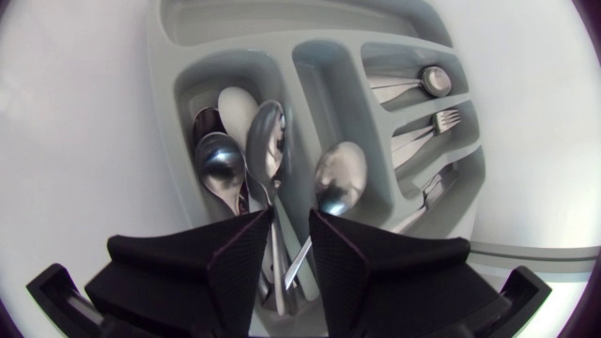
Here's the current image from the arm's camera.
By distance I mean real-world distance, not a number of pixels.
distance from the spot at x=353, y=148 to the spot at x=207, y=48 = 9.3 cm
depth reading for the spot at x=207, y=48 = 9.5 cm
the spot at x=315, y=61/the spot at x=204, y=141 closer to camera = the spot at x=204, y=141
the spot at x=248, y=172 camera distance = 10.3 cm
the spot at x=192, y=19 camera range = 12.3 cm
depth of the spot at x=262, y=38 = 10.4 cm
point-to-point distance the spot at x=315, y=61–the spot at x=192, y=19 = 9.9 cm
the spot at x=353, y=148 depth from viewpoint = 10.6 cm
